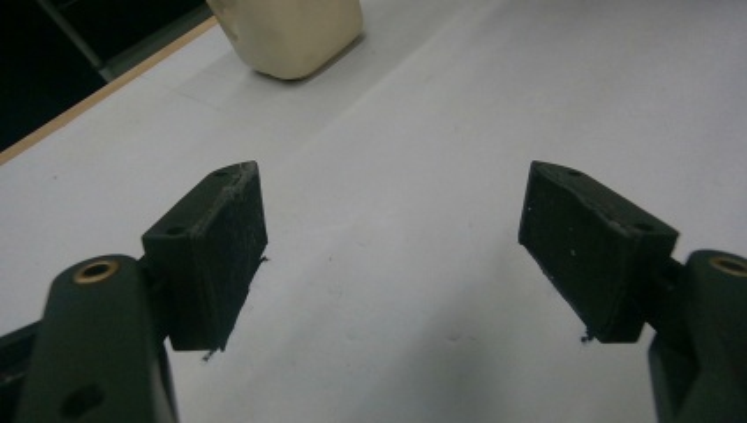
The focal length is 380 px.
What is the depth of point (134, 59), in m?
1.445
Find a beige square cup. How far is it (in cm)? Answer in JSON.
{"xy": [289, 34], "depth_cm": 23.9}
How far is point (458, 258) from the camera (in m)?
0.148
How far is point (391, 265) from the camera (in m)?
0.154
